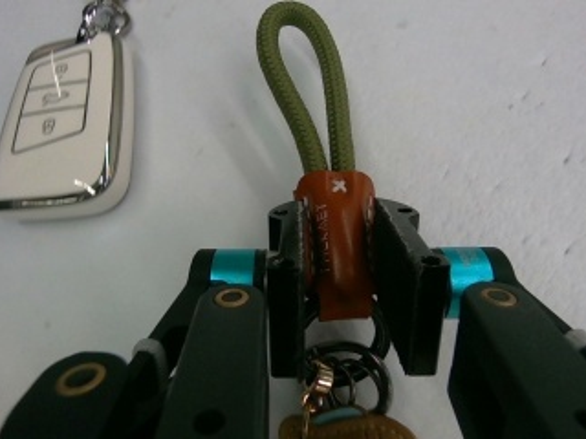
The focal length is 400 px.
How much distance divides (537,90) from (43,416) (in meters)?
0.170

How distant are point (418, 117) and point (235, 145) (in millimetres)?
66

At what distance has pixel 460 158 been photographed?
13.5cm

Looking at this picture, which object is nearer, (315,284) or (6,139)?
(315,284)

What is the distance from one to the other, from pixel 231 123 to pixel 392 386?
3.90 inches

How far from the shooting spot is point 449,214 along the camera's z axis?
128 mm

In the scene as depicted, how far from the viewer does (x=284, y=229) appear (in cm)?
8.6

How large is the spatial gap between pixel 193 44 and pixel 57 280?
0.098m

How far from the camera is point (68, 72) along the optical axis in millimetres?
131

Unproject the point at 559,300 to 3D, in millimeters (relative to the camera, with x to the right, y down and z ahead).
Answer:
(80, 24, 118)

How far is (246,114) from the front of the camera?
0.469 feet

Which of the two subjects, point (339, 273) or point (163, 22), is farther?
point (163, 22)

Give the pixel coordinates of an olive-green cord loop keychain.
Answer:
[304, 86]

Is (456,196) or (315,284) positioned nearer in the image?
(315,284)

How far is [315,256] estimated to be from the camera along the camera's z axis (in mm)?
93

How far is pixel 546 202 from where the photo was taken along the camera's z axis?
0.129m

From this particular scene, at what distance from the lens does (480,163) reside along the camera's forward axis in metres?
0.134

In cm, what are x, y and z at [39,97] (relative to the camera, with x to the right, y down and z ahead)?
(-8.1, -3.9, 12.8)
